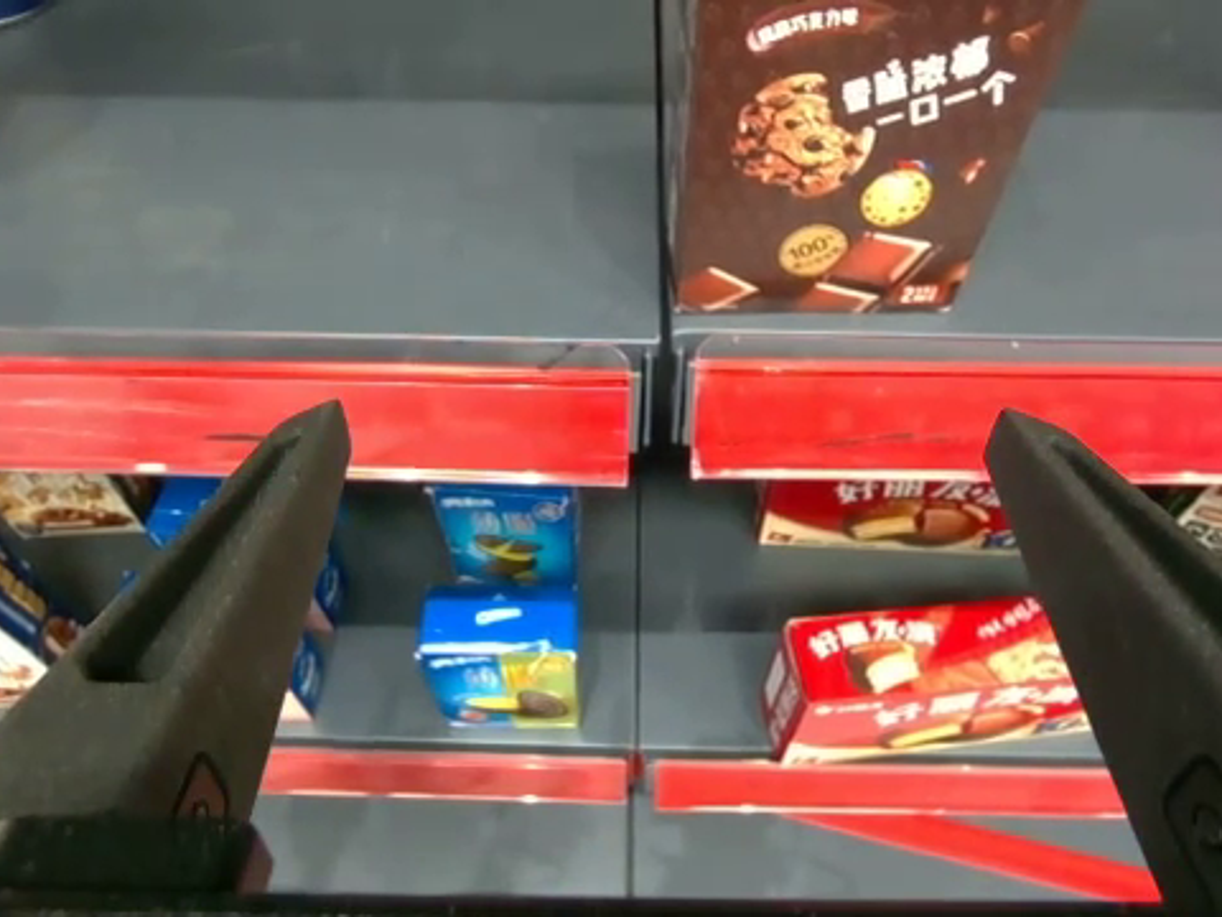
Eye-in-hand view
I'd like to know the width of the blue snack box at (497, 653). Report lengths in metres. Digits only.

0.095

